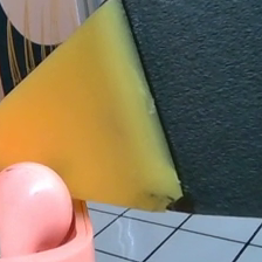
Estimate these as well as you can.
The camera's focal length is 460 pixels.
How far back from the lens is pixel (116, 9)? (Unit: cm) Roughly 7.2 cm from the viewpoint.
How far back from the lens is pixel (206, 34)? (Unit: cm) Roughly 7.3 cm from the viewpoint.
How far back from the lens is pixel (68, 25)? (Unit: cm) Roughly 82.4 cm from the viewpoint.
